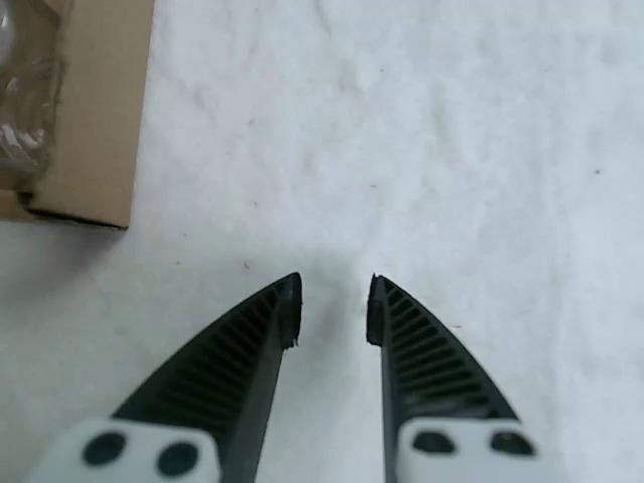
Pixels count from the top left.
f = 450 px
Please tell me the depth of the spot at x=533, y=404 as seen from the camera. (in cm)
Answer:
19.2 cm
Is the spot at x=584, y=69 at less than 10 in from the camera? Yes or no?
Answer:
Yes
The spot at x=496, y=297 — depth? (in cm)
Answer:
19.6 cm
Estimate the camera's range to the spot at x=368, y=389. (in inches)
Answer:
7.4 in
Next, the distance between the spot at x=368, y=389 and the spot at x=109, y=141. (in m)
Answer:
0.137 m
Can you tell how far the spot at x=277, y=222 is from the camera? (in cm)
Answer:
19.0 cm
